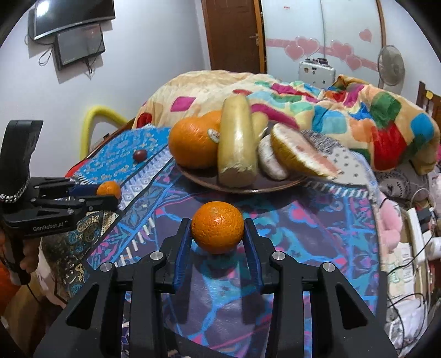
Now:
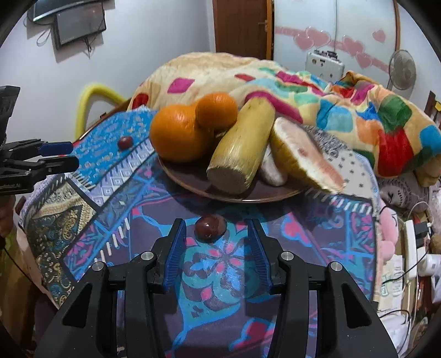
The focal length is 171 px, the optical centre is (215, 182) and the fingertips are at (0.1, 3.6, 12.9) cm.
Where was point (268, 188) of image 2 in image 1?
[273, 182]
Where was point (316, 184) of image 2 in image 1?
[313, 171]
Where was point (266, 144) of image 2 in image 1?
[268, 146]
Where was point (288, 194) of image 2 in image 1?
[291, 183]
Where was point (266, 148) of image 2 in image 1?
[269, 149]
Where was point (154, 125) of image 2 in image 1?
[173, 136]
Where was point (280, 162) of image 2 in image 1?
[281, 159]
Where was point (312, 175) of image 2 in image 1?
[309, 164]
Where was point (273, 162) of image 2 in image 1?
[276, 160]
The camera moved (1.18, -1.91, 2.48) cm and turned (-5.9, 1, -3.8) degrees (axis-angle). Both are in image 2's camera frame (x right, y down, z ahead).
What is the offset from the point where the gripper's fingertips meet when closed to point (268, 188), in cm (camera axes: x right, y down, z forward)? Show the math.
In image 1: (273, 182)
Lens distortion: small
Corrected for the turn = (273, 182) rotated by (5.9, -1, 3.8) degrees = (270, 168)
Shift in y = 168 − 188 = -20 px
Pixels from centre = 168 − 182 = -14 px
Depth = (focal length × move down − pixels from centre × move ahead) / shift = (171 × (-1.91) − (-14) × 2.48) / (-20) = (-326.61 − (-34.72)) / (-20) = -291.89 / (-20) = 14.6 cm
Right of the camera = (x − centre x) × depth / focal length = (268 − 215) × 14.6 / 171 = 4.5 cm
Down from the camera = (y − centre y) × depth / focal length = (188 − 182) × 14.6 / 171 = 0.5 cm
Offset = (right, down, depth) − fingertips = (4.5, 0.5, 14.6) − (0.1, 3.6, 12.9) = (4.4, -3.1, 1.7) cm
Would the fingertips close on that exact spot? no
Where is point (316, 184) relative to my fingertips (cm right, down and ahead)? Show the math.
In image 1: (313, 171)
Lens distortion: noticeable, but triangulation still works here
Corrected for the turn = (313, 171) rotated by (5.9, -1, 3.8) degrees = (311, 160)
Shift in y = 160 − 184 = -24 px
Pixels from centre = 160 − 182 = -22 px
Depth = (focal length × move down − pixels from centre × move ahead) / shift = (171 × (-1.91) − (-22) × 2.48) / (-24) = (-326.61 − (-54.56)) / (-24) = -272.05 / (-24) = 11.3 cm
Right of the camera ≈ 7.7 cm
Down from the camera ≈ 0.1 cm
Offset = (right, down, depth) − fingertips = (7.7, 0.1, 11.3) − (0.1, 3.6, 12.9) = (7.6, -3.5, -1.6) cm
Would the fingertips close on that exact spot? no
